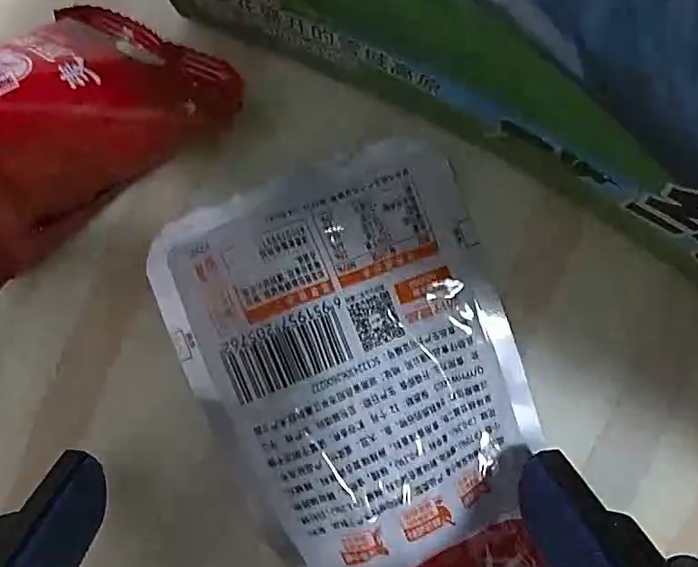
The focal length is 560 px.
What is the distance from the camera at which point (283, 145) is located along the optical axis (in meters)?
0.137

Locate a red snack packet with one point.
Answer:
(53, 136)

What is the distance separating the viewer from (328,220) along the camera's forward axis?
0.433ft

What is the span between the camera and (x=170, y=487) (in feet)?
0.439

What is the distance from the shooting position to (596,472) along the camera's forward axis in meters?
0.140

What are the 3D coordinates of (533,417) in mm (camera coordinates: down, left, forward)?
(34, -48, 136)

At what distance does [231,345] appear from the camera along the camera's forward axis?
0.421 ft

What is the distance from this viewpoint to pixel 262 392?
0.128 meters

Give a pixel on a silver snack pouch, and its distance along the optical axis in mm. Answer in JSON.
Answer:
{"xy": [352, 371], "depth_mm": 130}

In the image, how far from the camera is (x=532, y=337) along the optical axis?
139 mm

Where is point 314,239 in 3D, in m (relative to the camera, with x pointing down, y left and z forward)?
(-0.010, 0.008, 0.131)

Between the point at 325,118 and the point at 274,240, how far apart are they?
0.115 ft

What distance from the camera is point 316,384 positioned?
12.9 cm

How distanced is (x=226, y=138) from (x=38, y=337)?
0.075 m

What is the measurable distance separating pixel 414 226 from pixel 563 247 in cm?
4.2

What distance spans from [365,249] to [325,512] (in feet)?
0.213
